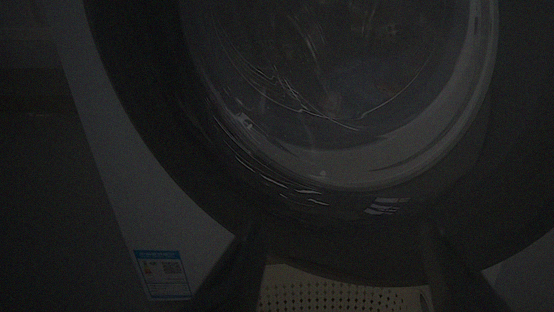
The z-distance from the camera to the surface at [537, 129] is 0.229 meters.
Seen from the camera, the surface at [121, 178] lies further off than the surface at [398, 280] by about 0.178 meters.
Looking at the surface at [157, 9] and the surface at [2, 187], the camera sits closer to the surface at [157, 9].
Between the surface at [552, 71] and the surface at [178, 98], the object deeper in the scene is the surface at [178, 98].
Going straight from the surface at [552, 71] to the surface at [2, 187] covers 1.041 meters.
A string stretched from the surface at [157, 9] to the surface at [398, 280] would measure 0.347 meters.
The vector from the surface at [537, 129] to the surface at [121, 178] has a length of 0.470 meters.
